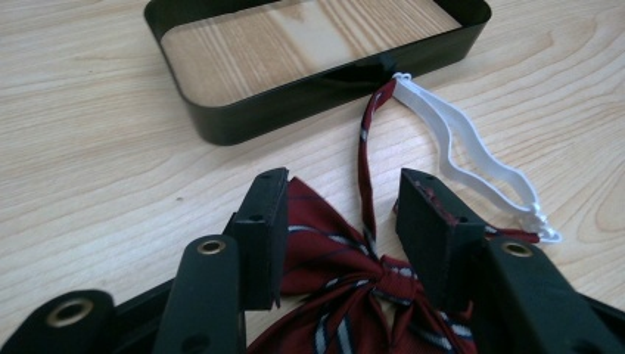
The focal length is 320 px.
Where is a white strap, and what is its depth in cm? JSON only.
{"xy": [445, 120], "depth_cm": 19.0}
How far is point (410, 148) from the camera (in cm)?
18.2
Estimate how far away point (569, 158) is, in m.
0.18
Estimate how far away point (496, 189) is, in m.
0.16
